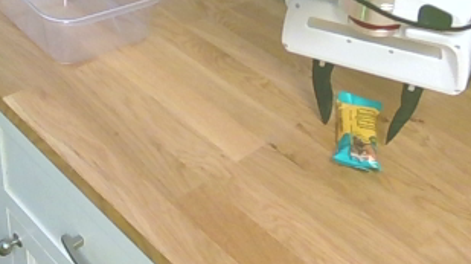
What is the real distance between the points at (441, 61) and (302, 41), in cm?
14.5
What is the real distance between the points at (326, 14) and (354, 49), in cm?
4.8
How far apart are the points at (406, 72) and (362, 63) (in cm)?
4.6
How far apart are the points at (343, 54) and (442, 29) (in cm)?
11.4
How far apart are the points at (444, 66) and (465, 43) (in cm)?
3.7
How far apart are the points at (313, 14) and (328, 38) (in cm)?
3.1
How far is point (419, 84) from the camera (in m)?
0.616
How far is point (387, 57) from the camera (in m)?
0.610
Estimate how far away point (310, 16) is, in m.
0.637
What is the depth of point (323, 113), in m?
0.711
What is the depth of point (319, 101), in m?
0.704
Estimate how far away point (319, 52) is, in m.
0.654
